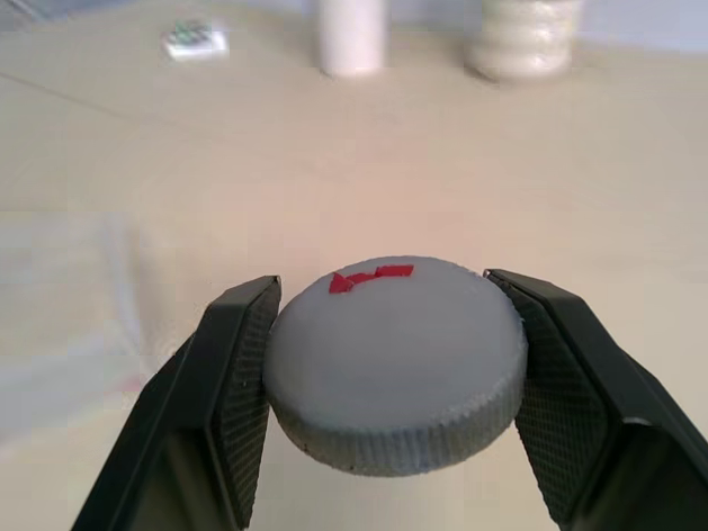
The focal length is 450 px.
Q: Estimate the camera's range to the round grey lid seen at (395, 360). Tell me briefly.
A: The round grey lid seen at (395, 360) sits about 7.2 cm away.
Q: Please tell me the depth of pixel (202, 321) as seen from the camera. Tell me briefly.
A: About 7.5 cm from the camera.
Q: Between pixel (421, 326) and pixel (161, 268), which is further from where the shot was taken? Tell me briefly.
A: It would be pixel (161, 268).
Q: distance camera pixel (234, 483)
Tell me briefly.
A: Somewhere near 6.3 cm.
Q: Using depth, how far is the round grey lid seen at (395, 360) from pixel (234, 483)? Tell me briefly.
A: Just about 3.0 cm.
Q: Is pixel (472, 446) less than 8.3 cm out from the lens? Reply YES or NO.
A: YES
